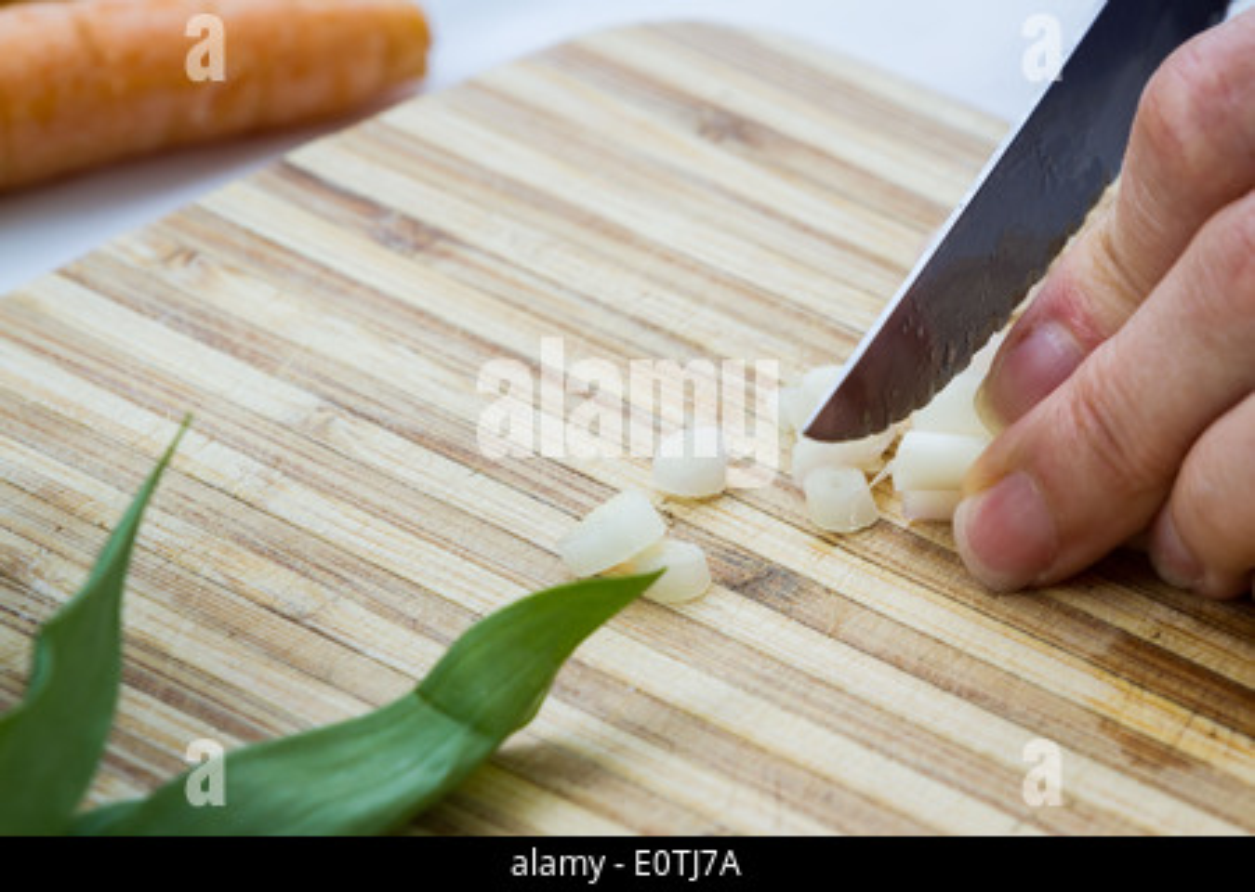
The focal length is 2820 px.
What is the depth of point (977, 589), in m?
0.365
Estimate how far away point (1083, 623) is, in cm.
36.1
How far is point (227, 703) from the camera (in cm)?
34.0
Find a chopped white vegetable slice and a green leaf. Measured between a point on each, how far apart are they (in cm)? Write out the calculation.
Chopped white vegetable slice: at (612, 533), depth ≈ 36.3 cm
Green leaf: at (394, 737), depth ≈ 32.6 cm
Offset in the image plane ≈ 3.3 cm
Depth offset = 36.3 - 32.6 = 3.7 cm
Total distance = sqrt(offset in the image plane^2 + depth offset^2) = sqrt(3.3^2 + 3.7^2) = 5.0 cm
